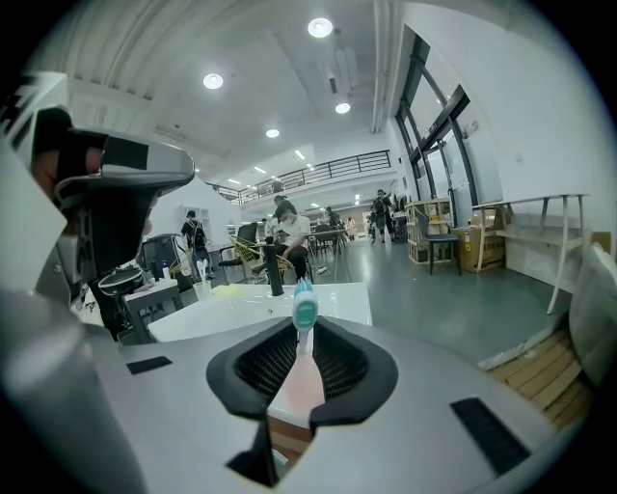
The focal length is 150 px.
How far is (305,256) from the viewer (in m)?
1.64

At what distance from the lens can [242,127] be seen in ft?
14.40

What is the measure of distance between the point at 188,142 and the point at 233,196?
313.7cm

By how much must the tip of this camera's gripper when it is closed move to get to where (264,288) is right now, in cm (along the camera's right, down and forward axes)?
(-18.1, 13.2, 49.2)

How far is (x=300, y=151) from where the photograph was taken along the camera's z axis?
5722 millimetres

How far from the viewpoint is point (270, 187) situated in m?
6.26

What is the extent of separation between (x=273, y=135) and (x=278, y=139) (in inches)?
22.34

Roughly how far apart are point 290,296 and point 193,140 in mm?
7379

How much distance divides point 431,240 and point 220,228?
5206mm

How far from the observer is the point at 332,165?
17.863 ft

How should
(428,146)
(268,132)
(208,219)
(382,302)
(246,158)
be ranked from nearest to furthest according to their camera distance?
(382,302), (428,146), (208,219), (268,132), (246,158)

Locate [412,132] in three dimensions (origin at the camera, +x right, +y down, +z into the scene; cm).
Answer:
(323.1, -349.9, 328.6)

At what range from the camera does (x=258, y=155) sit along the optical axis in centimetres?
599.7

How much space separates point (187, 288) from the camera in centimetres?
210.4

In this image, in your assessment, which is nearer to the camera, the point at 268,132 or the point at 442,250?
the point at 442,250

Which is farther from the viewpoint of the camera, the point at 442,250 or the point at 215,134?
the point at 215,134

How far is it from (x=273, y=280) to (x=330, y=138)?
681.1cm

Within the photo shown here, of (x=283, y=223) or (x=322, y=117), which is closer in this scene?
(x=283, y=223)

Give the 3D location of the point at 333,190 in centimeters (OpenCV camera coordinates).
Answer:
(98.3, -216.8, 556.1)

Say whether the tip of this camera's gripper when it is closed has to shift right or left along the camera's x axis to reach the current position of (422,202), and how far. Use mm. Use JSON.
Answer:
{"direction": "right", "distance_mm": 1580}

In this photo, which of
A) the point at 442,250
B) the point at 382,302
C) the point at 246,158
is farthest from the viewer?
the point at 246,158

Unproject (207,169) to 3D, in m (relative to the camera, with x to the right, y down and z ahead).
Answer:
(-5.171, -3.885, 6.119)

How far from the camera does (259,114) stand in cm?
394.8

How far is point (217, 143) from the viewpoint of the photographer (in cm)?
479.3

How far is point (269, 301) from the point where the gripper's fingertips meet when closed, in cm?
40.9

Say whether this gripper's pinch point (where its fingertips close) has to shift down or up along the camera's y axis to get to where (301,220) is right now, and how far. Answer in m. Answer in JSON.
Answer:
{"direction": "up", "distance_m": 0.367}

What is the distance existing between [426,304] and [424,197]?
4167 mm
